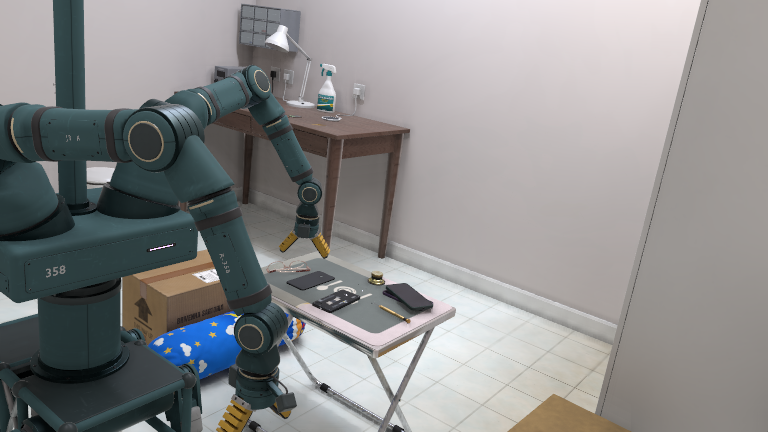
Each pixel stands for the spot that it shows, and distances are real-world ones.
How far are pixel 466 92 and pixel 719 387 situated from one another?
6.106 ft

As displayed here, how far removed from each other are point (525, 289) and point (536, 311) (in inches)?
4.74

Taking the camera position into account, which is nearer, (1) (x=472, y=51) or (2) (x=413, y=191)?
(1) (x=472, y=51)

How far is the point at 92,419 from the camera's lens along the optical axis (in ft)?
3.935

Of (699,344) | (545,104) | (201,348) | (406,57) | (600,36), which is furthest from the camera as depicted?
(406,57)

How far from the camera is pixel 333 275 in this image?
2001mm

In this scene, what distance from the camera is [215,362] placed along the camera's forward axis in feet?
7.170

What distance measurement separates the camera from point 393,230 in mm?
3599

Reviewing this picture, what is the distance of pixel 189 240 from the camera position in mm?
1337

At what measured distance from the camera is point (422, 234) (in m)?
3.478

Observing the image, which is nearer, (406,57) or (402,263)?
(406,57)

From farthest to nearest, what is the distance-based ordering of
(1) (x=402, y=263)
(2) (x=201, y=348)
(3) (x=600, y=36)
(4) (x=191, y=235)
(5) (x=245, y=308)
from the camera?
(1) (x=402, y=263)
(3) (x=600, y=36)
(2) (x=201, y=348)
(4) (x=191, y=235)
(5) (x=245, y=308)

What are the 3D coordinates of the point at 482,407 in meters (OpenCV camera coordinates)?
(0.360, 0.699, 2.279)

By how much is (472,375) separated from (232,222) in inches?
68.83

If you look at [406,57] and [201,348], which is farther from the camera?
[406,57]

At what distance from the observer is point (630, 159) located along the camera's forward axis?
2.728m

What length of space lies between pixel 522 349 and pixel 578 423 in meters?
0.861

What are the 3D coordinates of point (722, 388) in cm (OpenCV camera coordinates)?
(96.1, 49.0, 177.2)

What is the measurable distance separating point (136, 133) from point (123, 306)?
1713 millimetres

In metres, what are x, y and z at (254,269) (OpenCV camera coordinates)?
(-0.203, 0.084, 0.981)

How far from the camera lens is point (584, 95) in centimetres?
280.6

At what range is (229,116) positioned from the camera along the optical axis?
3.457m

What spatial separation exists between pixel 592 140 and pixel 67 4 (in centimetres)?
225.7
